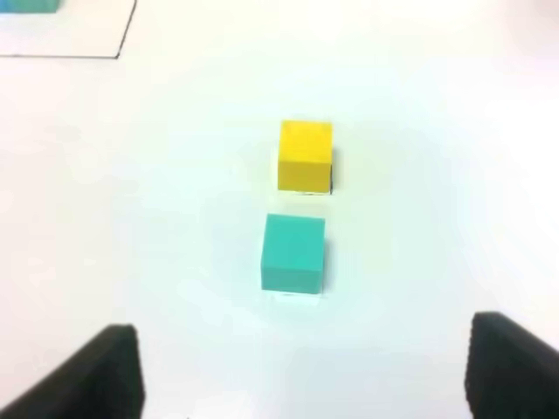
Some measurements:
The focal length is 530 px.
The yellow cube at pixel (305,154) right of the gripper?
Yep
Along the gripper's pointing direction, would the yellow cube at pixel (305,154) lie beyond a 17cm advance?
Yep
